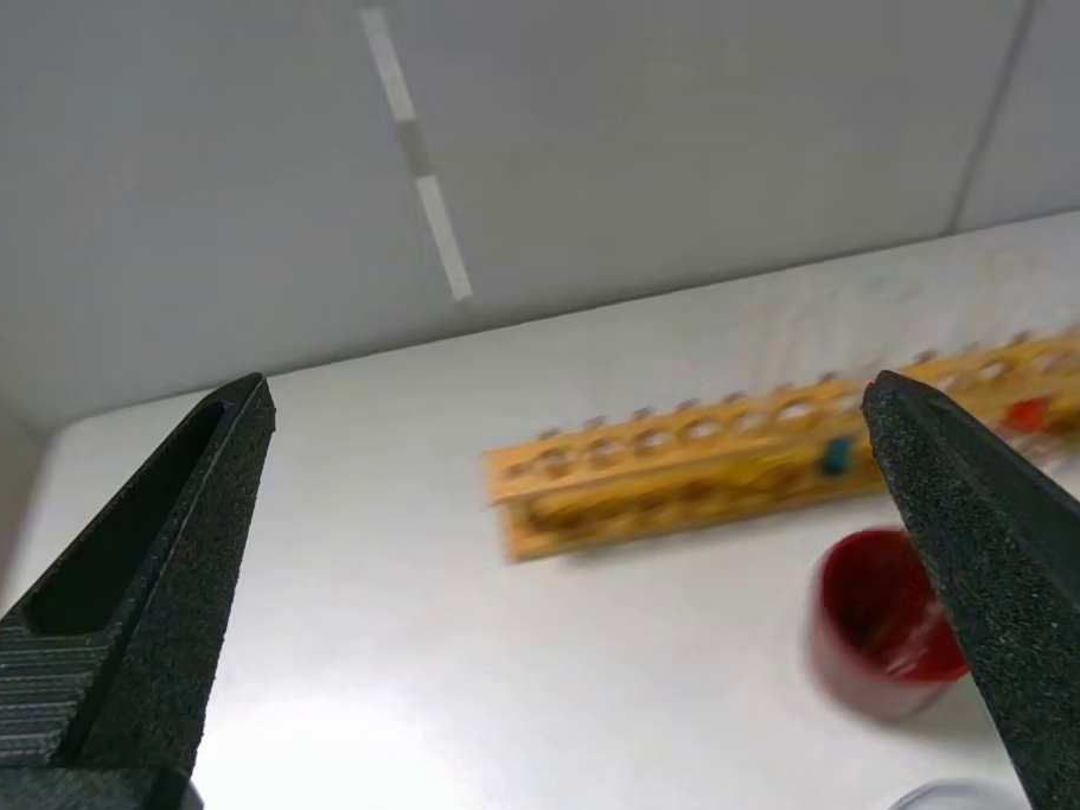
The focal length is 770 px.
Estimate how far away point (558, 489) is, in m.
0.46
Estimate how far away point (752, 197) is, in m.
0.58
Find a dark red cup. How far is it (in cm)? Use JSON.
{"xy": [881, 626], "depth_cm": 43.9}
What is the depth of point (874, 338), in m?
0.58
